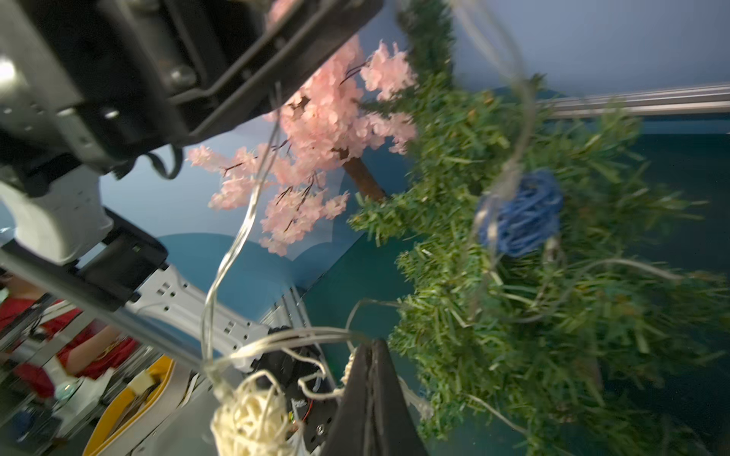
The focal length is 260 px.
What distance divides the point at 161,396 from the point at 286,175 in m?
0.694

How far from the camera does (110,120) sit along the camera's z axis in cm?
9.1

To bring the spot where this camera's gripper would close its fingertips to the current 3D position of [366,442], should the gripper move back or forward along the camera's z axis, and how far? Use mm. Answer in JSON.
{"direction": "back", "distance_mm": 36}

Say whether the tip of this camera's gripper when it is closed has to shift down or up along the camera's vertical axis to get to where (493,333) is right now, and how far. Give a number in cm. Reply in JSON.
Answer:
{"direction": "down", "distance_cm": 2.2}

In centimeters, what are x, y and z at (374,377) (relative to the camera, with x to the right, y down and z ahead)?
(0.3, 4.5, 7.6)

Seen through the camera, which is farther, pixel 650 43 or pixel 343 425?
pixel 650 43

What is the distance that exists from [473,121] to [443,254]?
0.095 meters

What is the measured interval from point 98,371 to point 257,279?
2.999 feet

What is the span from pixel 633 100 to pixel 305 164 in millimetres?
600

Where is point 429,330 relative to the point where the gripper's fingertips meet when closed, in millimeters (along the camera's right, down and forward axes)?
(50, 33, 105)

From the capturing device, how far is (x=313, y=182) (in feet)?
1.834

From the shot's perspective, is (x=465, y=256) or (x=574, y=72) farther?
(x=574, y=72)

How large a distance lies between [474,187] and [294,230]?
0.441 m

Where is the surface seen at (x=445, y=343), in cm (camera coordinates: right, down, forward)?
(6.0, 8.8, 18.9)

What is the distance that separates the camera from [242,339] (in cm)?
42.1

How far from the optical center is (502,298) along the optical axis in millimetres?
165

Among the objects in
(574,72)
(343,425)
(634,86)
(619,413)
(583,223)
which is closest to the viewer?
(343,425)

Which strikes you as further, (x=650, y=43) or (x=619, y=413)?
(x=650, y=43)

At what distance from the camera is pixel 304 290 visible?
0.790m

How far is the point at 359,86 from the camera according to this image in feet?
1.723

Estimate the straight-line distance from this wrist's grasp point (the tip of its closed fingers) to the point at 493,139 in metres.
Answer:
0.126

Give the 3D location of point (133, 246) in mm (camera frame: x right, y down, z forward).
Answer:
(-313, 39, 344)

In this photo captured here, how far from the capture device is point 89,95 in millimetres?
83

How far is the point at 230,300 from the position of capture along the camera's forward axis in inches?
28.86

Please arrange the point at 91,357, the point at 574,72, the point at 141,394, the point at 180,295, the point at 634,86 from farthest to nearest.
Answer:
1. the point at 91,357
2. the point at 141,394
3. the point at 574,72
4. the point at 634,86
5. the point at 180,295

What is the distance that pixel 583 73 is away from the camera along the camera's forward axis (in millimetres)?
514

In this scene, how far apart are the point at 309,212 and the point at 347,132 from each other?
0.594 feet
